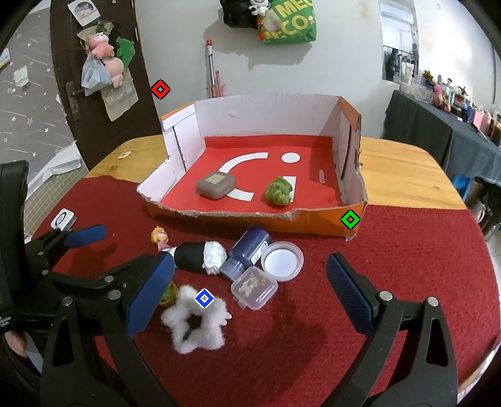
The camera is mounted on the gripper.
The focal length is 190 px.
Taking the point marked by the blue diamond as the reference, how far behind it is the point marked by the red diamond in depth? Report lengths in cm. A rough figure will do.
113 centimetres

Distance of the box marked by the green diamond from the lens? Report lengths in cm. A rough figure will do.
17 centimetres

